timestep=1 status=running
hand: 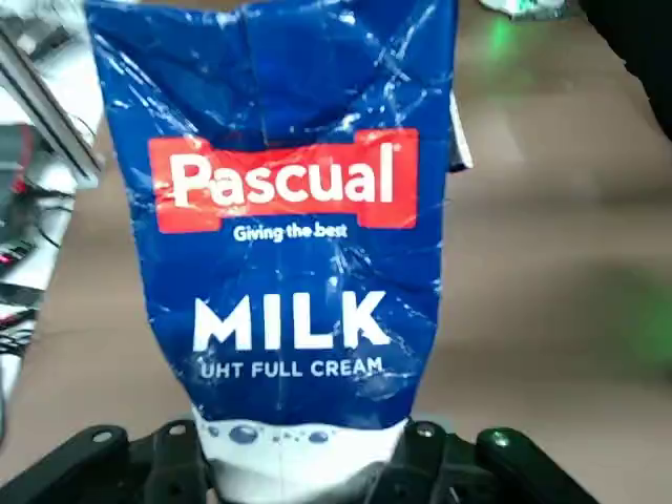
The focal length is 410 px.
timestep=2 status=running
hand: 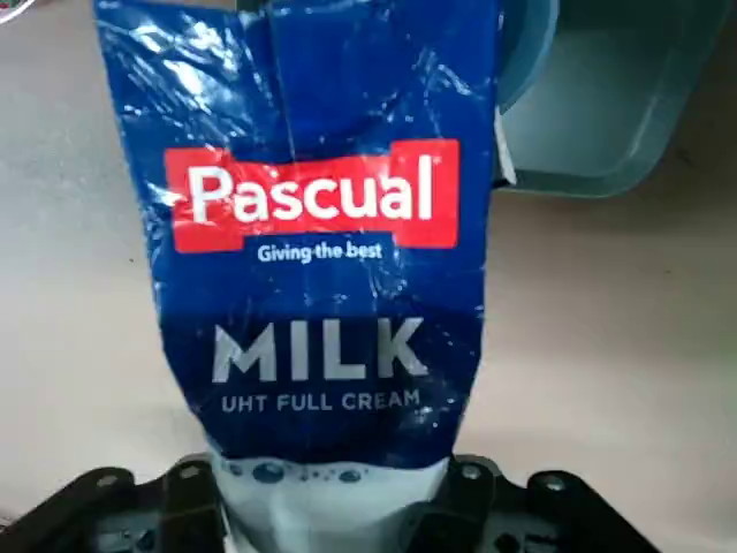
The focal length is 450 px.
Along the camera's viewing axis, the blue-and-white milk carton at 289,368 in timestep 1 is 85mm out.
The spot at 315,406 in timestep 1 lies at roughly 87mm from the camera.
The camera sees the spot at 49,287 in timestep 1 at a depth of 652mm.
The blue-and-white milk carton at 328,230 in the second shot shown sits 70mm from the camera.
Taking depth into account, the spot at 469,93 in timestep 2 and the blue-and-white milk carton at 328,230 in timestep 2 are 30mm apart.
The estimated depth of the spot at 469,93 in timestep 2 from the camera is 68mm.
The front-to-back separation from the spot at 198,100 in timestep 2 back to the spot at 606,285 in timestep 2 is 272mm.
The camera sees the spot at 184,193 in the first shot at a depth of 77mm.
